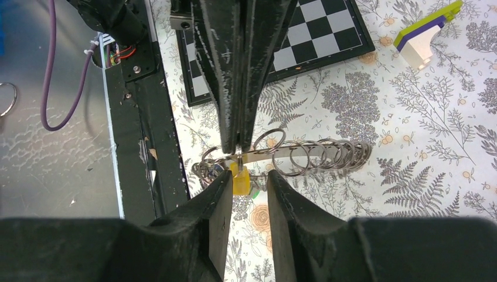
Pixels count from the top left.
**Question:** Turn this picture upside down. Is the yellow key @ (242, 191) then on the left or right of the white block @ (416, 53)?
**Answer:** right

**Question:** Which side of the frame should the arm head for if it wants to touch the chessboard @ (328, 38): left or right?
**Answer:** right

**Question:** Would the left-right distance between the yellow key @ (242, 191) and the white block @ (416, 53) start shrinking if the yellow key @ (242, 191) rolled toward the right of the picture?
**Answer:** yes

